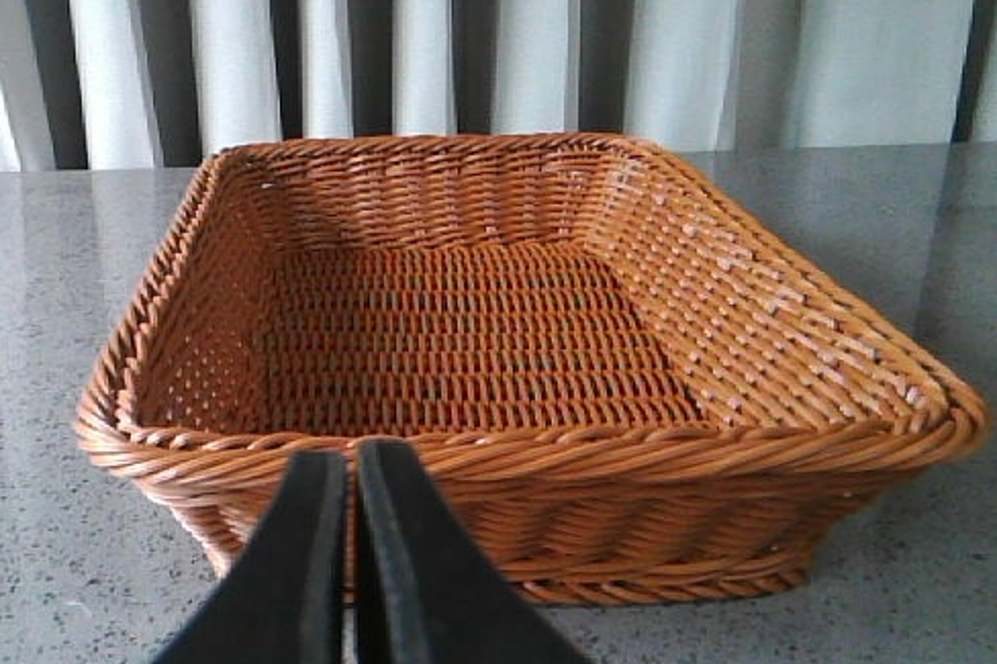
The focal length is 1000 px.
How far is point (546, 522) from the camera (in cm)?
26.9
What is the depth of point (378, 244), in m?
0.553
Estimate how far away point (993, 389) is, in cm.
41.8
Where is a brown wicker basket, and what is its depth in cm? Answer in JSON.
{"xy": [644, 399], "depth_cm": 38.7}
